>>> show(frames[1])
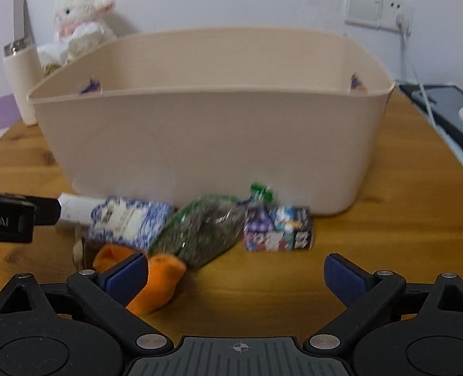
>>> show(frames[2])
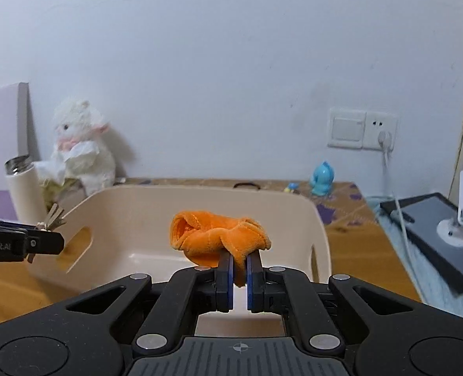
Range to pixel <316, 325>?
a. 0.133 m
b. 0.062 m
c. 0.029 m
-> b
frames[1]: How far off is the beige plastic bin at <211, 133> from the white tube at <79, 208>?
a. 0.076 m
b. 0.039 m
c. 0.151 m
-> c
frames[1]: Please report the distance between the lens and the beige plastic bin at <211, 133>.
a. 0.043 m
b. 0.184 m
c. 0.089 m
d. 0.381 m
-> b
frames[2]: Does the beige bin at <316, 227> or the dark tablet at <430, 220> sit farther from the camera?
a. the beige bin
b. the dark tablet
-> b
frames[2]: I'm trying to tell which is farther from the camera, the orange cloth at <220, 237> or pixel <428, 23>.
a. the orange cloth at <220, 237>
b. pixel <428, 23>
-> b
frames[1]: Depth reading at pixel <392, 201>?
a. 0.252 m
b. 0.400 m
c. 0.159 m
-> a
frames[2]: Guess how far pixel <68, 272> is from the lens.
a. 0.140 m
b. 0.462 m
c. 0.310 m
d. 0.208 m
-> c
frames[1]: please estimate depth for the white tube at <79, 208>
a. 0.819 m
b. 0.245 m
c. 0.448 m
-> b
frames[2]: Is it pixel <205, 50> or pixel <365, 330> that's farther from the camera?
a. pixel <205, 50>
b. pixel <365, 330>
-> a
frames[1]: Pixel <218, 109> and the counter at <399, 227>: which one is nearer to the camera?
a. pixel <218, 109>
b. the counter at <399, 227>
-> a
